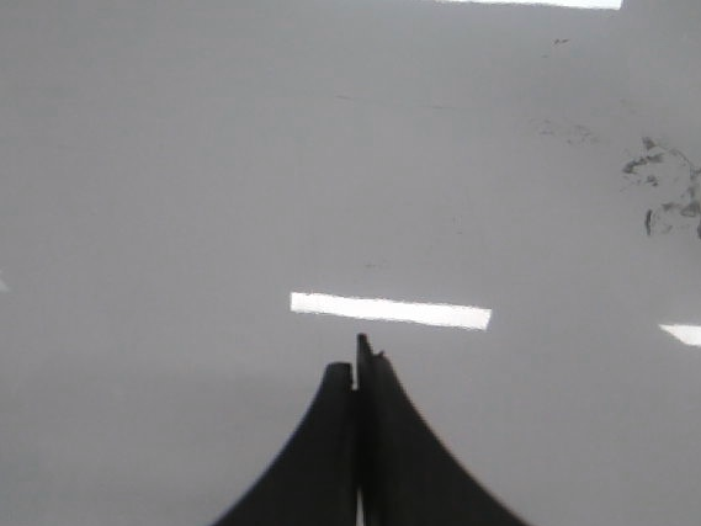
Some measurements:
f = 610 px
The distance from the camera to the point at (x=333, y=519) is 6.9 cm.
The actual distance between the point at (x=256, y=365) and the point at (x=333, y=519) is close to 27.1 cm.
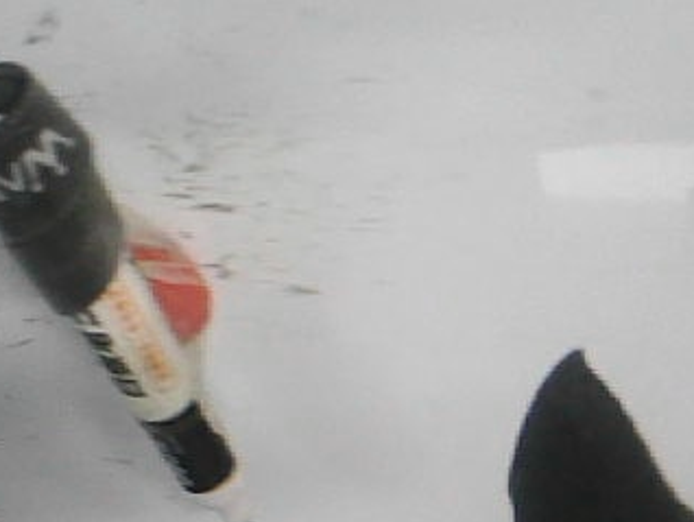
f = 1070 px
The distance from the camera to the point at (x=393, y=413) is 26.5 cm.
The actual distance between the point at (x=121, y=263) and the point at (x=583, y=254) is close to 10.0 cm.
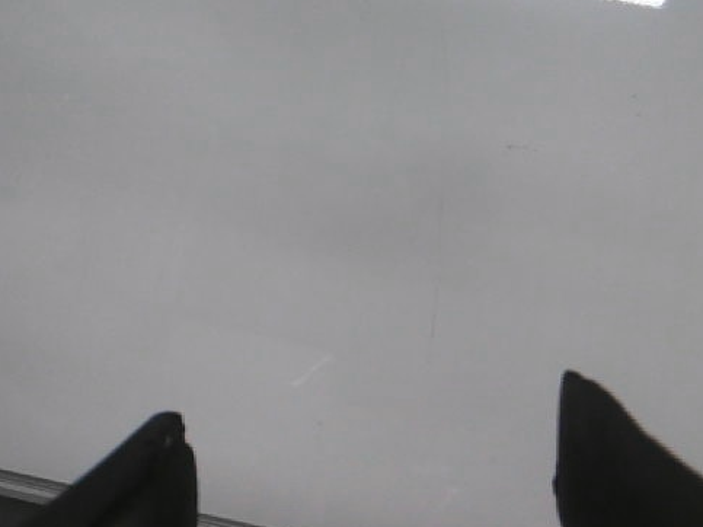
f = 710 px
The distance from the camera to the point at (x=268, y=254) is 36.1 cm.
The actual distance between the point at (x=628, y=469) and the point at (x=604, y=216) is close to 25.6 cm.
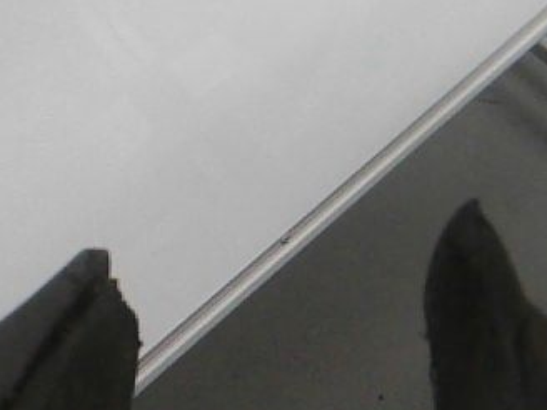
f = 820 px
The distance from the camera to the point at (x=137, y=155) is 39.0 cm.
The actual distance between the point at (x=372, y=374) and the point at (x=434, y=74) is close to 74.0 cm.
